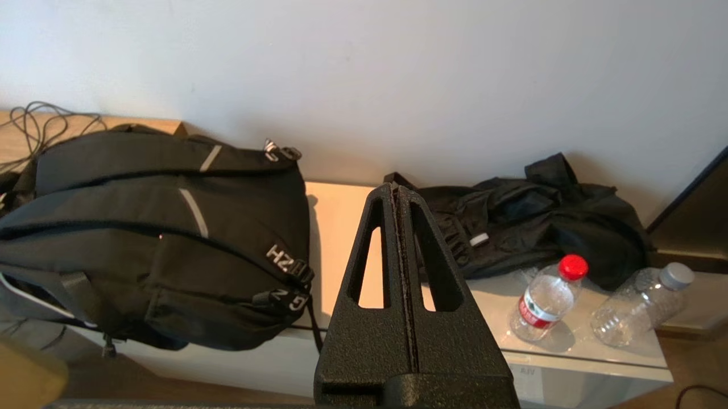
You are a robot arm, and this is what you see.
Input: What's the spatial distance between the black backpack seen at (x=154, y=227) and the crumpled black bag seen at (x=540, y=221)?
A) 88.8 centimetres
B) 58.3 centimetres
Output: B
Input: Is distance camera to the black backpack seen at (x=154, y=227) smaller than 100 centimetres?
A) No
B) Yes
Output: B
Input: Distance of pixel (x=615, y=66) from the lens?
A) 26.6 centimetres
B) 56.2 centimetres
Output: B
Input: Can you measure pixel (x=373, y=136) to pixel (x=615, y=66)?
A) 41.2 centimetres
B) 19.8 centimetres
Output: A
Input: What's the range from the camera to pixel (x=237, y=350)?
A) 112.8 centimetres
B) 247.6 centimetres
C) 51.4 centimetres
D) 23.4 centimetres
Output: C
